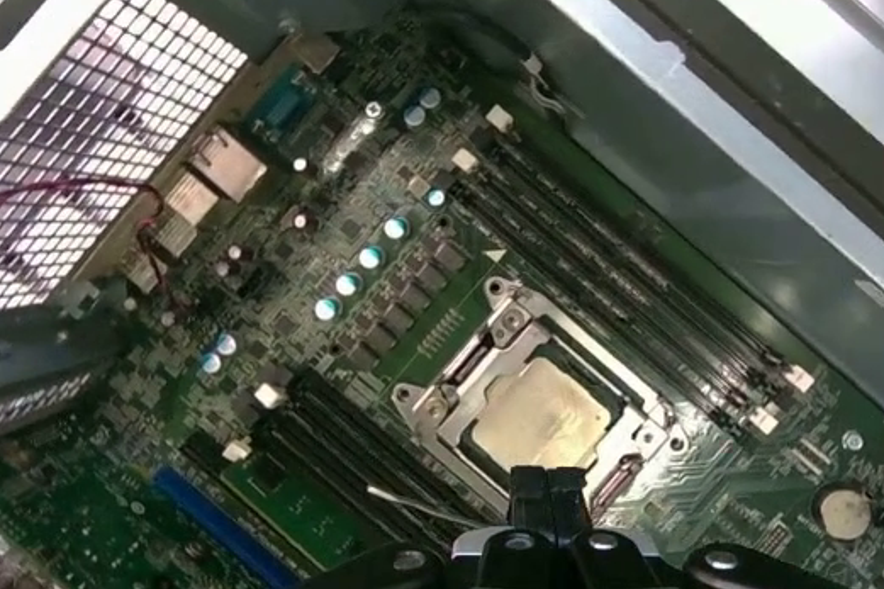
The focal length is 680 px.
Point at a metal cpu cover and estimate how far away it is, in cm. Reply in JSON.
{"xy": [508, 404], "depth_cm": 25.8}
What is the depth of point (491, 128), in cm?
25.8
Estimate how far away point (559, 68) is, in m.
0.208
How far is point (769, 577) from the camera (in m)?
0.100
